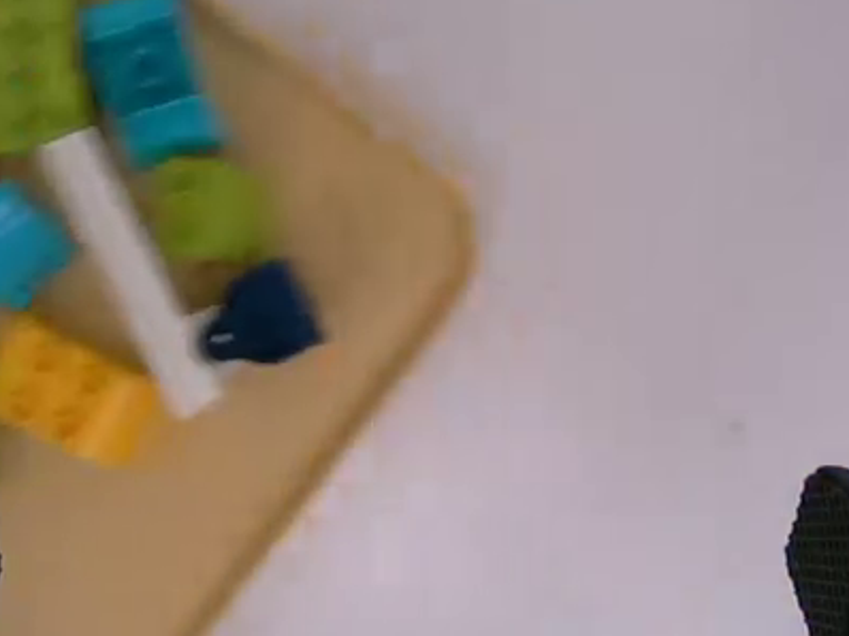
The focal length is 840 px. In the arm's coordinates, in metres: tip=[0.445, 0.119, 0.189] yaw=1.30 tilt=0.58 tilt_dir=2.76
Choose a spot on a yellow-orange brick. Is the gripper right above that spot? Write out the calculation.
Yellow-orange brick: pixel (71, 389)
Going straight down, the gripper lands at: (354, 383)
Gap right in the picture ≈ -0.097 m
Gap up in the picture ≈ 0.000 m
Picture right, in the arm's axes = (cos(yaw), sin(yaw)) = (cos(1.30), sin(1.30)) = (0.267, 0.964)
Picture up, in the arm's axes = (-sin(yaw), cos(yaw)) = (-0.964, 0.267)
Move = gap right × picture right + gap up × picture up = -0.097 × (0.267, 0.964) + 0.000 × (-0.964, 0.267) = (-0.026, -0.094) m
Target = tip + move = (0.445, 0.119) + (-0.026, -0.094) = (0.419, 0.025) m
Distance to move = √((-0.026)² + (-0.094)²) = 0.098 m
Lined up (within 0.02 m)? 0.098 ≥ 0.02, so no
